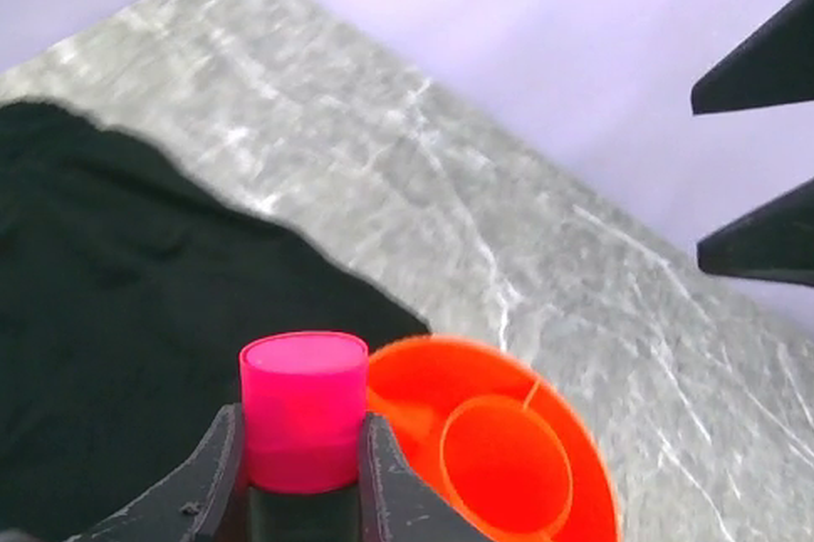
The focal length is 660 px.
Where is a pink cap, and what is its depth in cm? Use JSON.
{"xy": [302, 393], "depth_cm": 12.6}
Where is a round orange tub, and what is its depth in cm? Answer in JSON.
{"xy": [553, 522], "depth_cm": 26.7}
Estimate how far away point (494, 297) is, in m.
0.491
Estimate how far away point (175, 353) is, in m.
0.353
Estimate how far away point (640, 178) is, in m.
0.595
